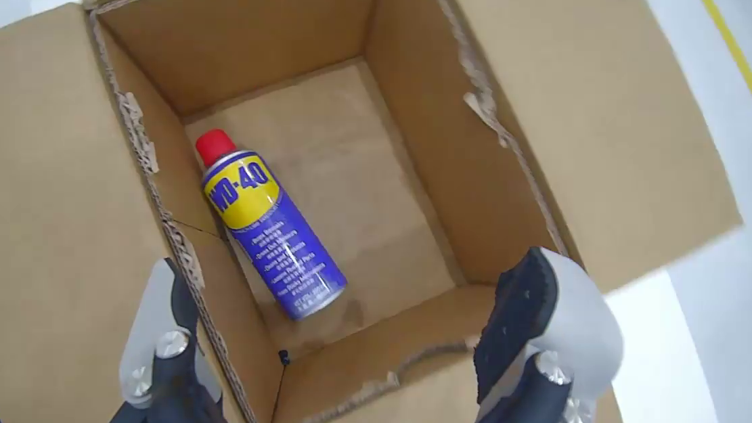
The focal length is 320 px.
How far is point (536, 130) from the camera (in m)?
0.208
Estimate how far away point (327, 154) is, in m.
0.354
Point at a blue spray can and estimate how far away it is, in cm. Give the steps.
Position in the image: (244, 190)
Endpoints: (204, 134), (323, 306)
Size in pixels = sqrt((323 - 204)^2 + (306 - 134)^2) = 209 px
Actual size: about 19.3 cm
Depth = focal length * actual size / size in pixels = 320 * 19.3 / 209 = 29.6 cm
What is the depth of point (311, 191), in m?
0.349
